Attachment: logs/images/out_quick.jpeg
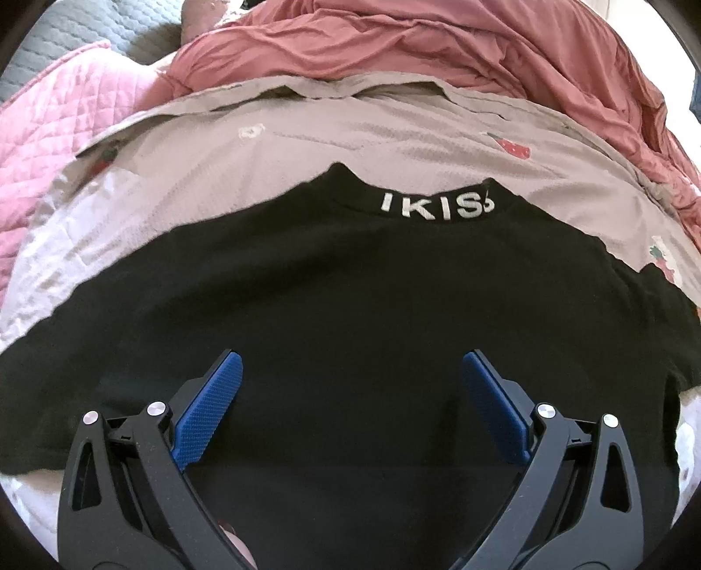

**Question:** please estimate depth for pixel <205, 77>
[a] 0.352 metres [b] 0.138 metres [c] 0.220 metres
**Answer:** a

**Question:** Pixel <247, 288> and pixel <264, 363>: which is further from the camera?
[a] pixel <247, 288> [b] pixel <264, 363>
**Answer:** a

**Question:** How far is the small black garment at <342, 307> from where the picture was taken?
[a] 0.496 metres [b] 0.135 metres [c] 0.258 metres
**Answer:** b

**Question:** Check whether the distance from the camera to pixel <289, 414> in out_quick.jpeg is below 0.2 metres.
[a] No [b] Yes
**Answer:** b

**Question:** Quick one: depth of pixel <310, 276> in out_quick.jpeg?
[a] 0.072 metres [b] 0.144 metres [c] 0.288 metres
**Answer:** b

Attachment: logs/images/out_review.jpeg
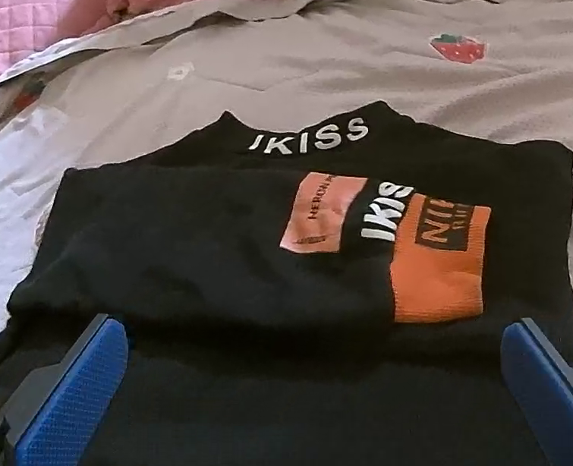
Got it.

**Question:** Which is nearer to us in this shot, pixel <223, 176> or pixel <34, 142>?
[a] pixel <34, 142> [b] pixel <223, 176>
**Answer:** b

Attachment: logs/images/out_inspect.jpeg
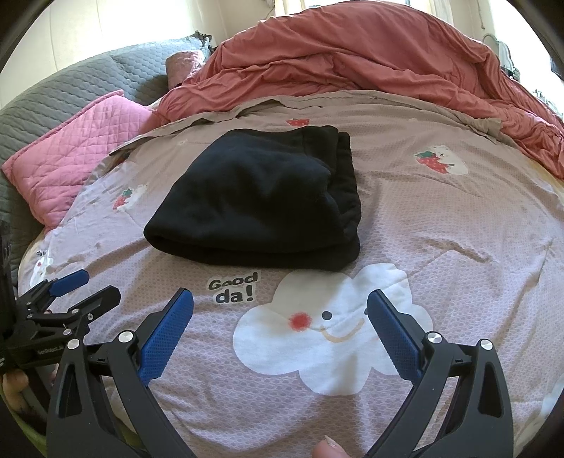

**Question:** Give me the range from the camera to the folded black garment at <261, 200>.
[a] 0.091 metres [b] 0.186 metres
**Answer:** b

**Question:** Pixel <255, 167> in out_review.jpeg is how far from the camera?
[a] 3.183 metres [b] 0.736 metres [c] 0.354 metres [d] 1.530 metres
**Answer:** c

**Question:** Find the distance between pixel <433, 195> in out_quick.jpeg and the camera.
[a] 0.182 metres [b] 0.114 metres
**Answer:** a

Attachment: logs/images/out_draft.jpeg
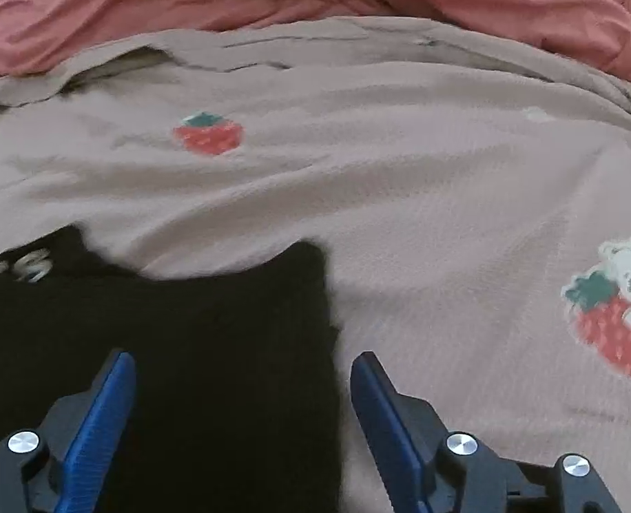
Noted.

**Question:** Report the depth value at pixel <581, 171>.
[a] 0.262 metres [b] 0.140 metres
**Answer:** a

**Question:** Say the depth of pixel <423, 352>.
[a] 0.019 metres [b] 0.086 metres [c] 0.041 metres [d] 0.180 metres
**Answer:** d

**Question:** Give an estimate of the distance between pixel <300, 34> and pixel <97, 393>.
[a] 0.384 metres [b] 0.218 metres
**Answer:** a

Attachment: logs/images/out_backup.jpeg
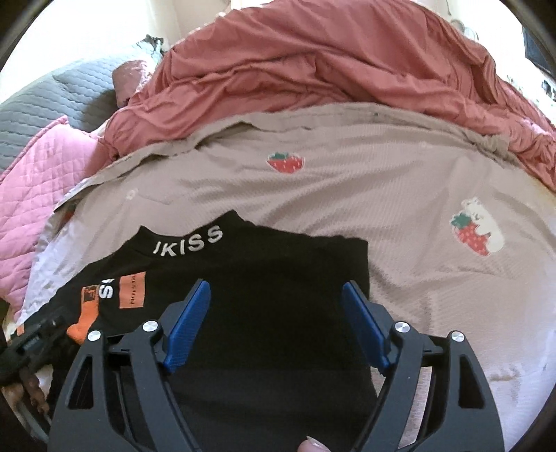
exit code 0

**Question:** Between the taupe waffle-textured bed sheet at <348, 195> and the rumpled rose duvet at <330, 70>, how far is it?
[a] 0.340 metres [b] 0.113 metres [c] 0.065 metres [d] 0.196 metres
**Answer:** a

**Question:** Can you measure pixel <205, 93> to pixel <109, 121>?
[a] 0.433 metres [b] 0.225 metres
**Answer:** a

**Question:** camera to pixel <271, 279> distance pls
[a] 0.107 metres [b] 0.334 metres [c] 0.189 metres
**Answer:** c

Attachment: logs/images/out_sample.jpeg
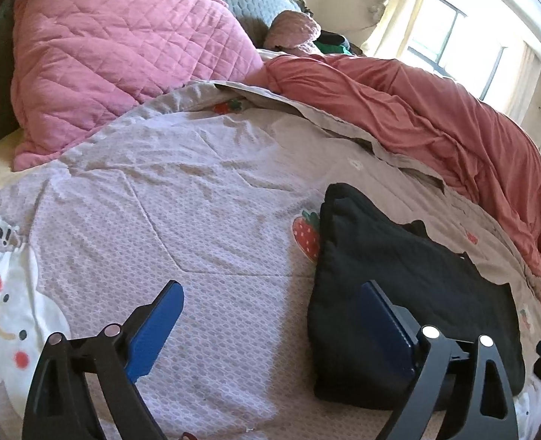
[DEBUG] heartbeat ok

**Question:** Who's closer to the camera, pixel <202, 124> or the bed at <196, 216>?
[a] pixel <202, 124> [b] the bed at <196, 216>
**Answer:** b

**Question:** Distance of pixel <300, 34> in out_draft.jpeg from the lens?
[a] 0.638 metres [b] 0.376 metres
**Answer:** b

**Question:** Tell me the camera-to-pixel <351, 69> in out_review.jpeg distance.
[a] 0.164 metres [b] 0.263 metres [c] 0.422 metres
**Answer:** c

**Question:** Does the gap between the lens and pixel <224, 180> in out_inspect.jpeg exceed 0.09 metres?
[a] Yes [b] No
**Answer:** a

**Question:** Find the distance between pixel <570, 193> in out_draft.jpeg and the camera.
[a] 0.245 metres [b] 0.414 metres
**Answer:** a

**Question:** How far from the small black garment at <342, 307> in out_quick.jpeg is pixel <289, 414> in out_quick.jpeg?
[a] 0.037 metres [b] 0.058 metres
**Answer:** b

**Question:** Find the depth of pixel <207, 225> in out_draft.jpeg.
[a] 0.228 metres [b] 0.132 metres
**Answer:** a

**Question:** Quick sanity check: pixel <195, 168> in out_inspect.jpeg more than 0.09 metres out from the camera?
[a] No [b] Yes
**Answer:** b

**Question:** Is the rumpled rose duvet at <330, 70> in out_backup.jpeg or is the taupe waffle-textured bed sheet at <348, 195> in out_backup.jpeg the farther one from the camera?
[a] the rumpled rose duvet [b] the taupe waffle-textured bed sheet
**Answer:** a

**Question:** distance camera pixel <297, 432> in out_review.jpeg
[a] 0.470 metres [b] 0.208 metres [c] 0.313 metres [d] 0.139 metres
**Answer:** b

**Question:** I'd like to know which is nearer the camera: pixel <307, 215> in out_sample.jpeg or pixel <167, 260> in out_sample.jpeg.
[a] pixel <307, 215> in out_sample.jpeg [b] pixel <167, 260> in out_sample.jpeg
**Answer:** b

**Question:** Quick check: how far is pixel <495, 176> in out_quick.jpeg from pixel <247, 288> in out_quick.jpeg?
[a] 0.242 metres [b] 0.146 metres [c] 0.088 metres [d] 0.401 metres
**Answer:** a

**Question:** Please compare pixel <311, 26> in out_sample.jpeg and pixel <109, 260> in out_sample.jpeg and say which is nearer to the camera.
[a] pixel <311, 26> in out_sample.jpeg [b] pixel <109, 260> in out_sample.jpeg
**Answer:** b

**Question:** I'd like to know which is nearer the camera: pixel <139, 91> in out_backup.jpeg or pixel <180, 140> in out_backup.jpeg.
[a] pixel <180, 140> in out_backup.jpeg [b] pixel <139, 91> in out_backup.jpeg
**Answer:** a

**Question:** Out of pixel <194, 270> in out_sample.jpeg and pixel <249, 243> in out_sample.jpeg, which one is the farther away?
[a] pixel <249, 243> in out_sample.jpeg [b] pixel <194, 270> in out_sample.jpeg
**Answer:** a

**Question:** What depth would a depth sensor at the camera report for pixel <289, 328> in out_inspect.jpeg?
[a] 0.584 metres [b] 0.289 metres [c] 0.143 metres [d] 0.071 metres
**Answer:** c

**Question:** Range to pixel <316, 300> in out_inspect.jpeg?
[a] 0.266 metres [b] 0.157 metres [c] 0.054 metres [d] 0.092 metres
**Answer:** b

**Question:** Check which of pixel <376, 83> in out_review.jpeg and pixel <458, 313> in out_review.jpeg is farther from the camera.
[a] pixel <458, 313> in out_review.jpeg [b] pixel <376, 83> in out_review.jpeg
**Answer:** b

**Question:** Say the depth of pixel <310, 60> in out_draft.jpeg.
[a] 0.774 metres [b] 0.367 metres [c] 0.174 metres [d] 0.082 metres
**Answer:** b

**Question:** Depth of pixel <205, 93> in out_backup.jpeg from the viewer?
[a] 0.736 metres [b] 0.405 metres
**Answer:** b

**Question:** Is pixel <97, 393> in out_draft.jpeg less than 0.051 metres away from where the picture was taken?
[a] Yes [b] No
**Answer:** b

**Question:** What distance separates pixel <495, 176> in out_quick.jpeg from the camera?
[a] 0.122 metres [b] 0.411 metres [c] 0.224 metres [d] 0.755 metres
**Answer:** c

